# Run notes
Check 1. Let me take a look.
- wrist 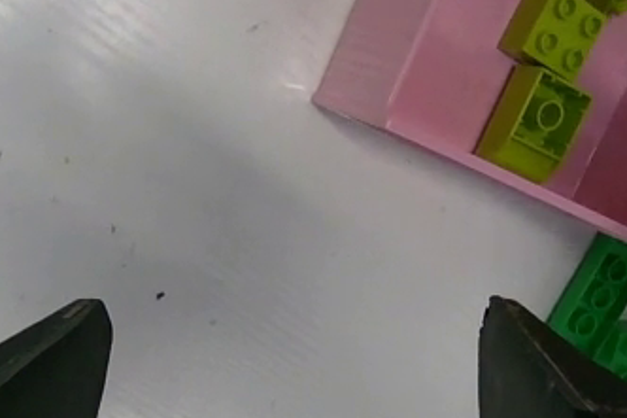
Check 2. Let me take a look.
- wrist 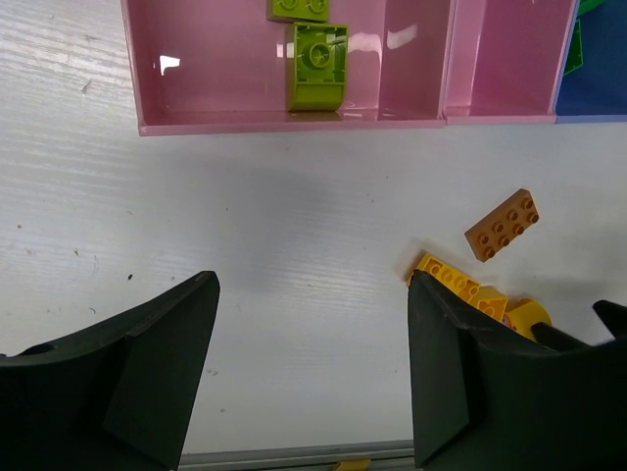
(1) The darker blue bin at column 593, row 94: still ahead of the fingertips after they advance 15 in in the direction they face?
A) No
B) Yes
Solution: A
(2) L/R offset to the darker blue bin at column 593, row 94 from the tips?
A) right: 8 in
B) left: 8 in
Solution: A
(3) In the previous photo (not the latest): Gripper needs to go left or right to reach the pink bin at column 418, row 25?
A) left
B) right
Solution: B
